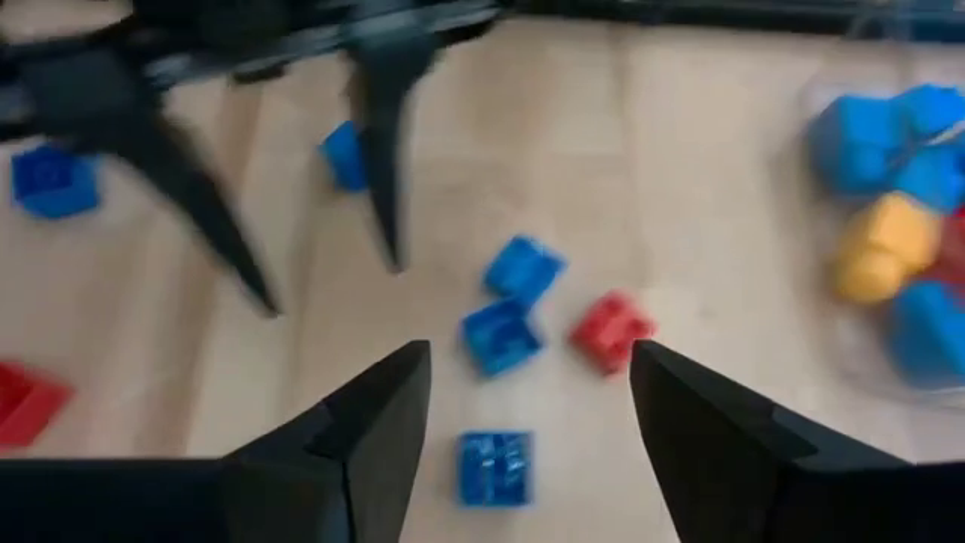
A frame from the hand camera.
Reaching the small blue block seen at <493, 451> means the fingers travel 0.6 centimetres to the left, 9.9 centimetres down and 8.4 centimetres forward.
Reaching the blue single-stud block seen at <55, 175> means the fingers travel 24.1 centimetres to the left, 1.4 centimetres up and 16.5 centimetres forward.
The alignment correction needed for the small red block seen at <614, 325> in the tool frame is 5.6 centimetres to the right and 5.7 centimetres down.
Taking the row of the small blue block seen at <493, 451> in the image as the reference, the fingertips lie above it.
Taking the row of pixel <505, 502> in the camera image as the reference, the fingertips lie above it.
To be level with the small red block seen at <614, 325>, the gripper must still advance 12.9 centimetres.
